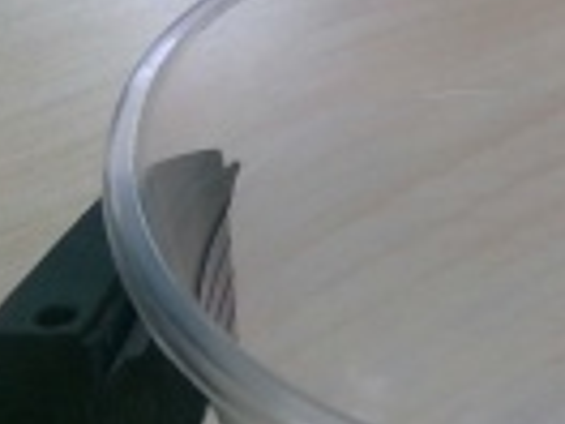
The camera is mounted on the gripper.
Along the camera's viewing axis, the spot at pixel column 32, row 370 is 7.3 cm out.
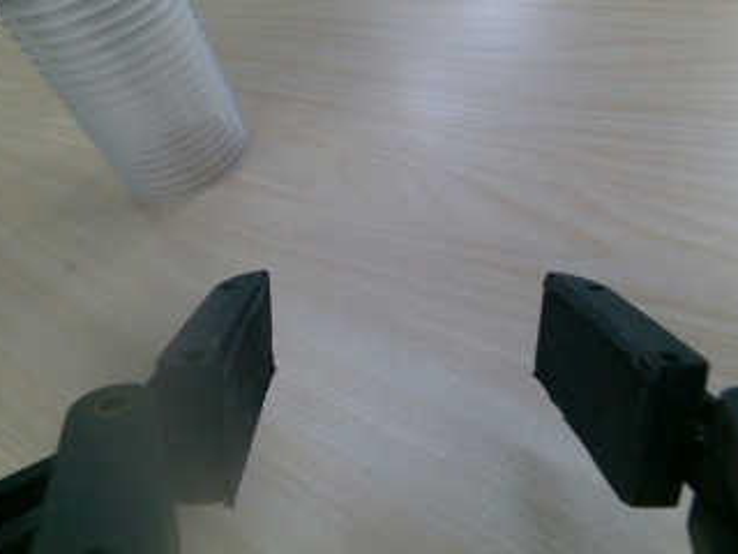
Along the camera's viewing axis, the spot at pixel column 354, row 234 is 20.0 cm out.
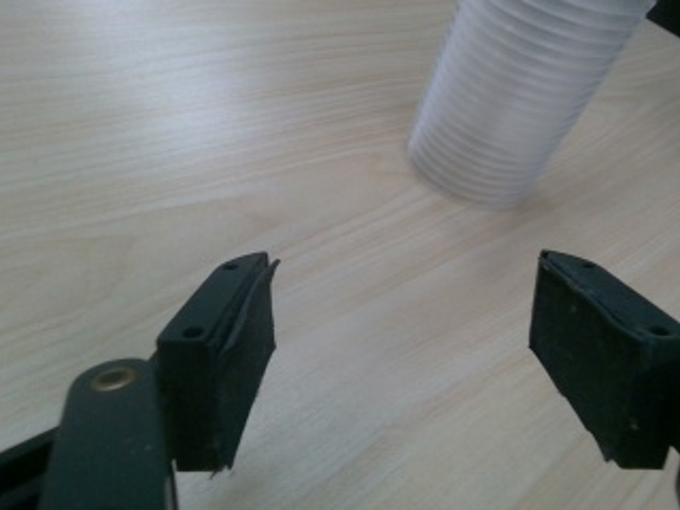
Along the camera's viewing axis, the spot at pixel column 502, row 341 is 17.9 cm out.
